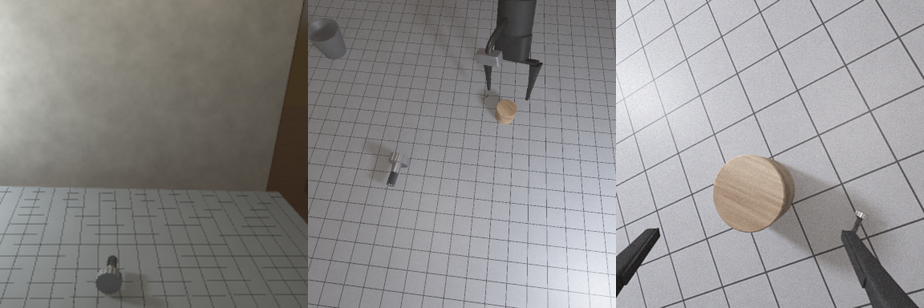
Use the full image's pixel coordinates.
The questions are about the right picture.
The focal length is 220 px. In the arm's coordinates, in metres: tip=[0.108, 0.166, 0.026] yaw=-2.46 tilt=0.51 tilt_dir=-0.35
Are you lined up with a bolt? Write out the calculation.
Bolt: at (859, 219)
Going straight down, the gripper lands at: (764, 223)
Offset right in the picture ≈ 0.060 m
Offset up in the picture ≈ -0.001 m
Picture right, in the arm's axes = (cos(yaw), sin(yaw)) = (cos(-2.46), sin(-2.46)) = (-0.777, -0.630)
Picture up, in the arm's axes = (-sin(yaw), cos(yaw)) = (0.630, -0.777)
Move = offset right × picture right + offset up × picture up = 0.060 × (-0.777, -0.630) + (-0.001) × (0.630, -0.777) = (-0.047, -0.037) m
Goal = tip + move = (0.108, 0.166) + (-0.047, -0.037) = (0.061, 0.129) m
Distance to move = √((-0.047)² + (-0.037)²) = 0.060 m
Lined up (within 0.02 m)? 0.060 ≥ 0.02, so no
